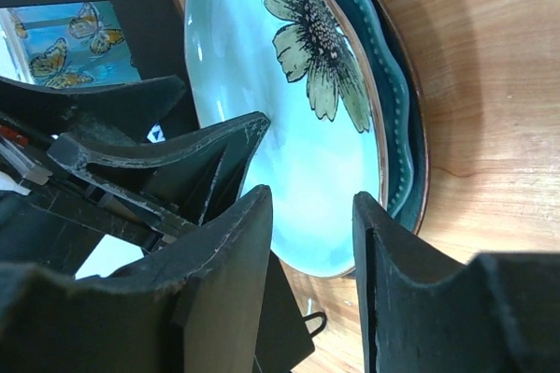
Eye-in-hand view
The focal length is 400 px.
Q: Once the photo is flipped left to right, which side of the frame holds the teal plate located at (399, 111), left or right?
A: Left
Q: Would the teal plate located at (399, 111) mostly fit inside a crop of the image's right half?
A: Yes
